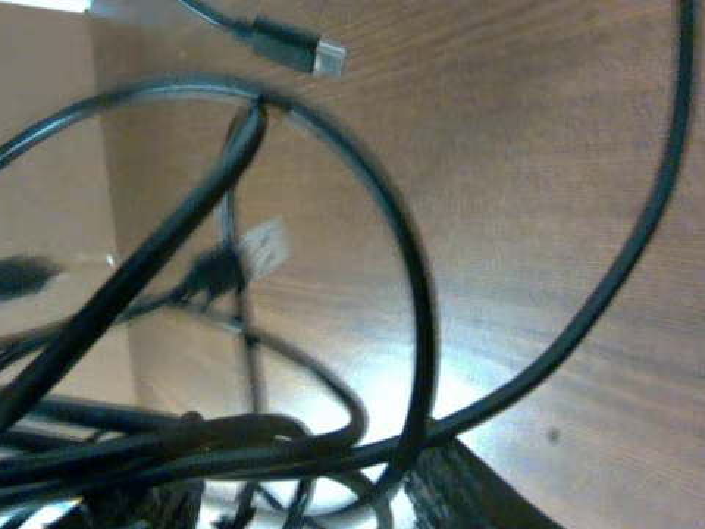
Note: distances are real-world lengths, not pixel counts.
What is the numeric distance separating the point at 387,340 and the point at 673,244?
0.181 meters

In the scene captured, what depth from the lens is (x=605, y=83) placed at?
21.2 centimetres

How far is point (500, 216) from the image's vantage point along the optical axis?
259 millimetres

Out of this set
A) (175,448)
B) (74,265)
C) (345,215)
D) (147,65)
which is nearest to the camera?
(175,448)

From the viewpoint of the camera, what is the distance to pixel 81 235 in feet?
2.610

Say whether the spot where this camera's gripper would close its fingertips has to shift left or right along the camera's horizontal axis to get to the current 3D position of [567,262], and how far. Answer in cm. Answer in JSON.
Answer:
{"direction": "right", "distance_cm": 11.0}

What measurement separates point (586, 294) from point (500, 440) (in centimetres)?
10.1

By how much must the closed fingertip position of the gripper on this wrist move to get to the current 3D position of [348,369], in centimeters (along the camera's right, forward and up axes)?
(0.5, 27.8, -4.7)

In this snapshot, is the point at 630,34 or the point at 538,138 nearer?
the point at 630,34

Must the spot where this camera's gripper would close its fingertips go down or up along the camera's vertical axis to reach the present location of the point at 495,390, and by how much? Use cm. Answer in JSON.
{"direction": "down", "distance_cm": 3.6}

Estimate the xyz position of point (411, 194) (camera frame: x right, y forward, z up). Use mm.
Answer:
(36, 300, 43)

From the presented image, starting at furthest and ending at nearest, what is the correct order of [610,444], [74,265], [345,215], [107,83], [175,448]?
[74,265] > [107,83] > [345,215] > [610,444] > [175,448]

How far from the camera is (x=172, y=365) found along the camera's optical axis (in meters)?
0.688

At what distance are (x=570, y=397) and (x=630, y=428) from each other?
0.090 feet

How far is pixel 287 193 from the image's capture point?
40.4 centimetres

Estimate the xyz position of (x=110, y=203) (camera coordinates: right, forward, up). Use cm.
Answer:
(-43.5, 82.1, 11.0)

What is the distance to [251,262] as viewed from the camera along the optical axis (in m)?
0.464

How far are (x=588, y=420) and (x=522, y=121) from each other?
0.490ft

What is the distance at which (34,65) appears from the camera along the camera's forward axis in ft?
2.400

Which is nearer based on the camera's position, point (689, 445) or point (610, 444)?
point (689, 445)

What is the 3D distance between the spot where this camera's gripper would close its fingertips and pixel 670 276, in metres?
0.179

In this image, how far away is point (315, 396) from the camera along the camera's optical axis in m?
0.413

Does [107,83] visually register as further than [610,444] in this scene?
Yes

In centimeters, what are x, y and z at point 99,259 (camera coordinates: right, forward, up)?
(-45.4, 81.7, 0.9)

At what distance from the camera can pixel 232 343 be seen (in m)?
0.521

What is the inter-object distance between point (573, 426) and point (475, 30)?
0.683ft

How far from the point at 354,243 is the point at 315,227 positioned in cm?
4.7
